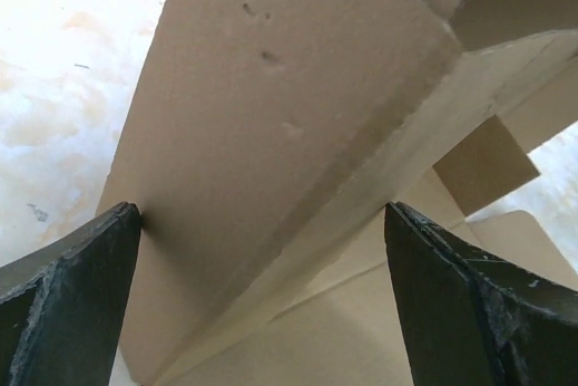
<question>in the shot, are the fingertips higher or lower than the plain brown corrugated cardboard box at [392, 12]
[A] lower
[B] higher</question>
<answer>A</answer>
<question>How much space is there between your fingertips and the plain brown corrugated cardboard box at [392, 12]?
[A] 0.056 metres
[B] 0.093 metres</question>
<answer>B</answer>
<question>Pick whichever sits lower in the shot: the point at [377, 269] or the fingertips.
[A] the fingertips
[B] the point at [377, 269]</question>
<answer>B</answer>
